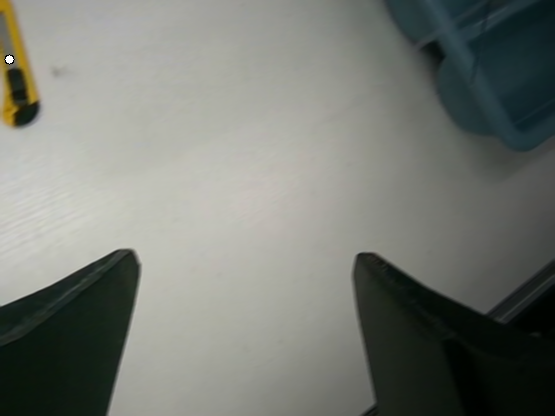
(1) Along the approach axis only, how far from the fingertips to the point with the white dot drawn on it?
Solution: 29.6 centimeters
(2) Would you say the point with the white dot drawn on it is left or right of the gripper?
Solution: left
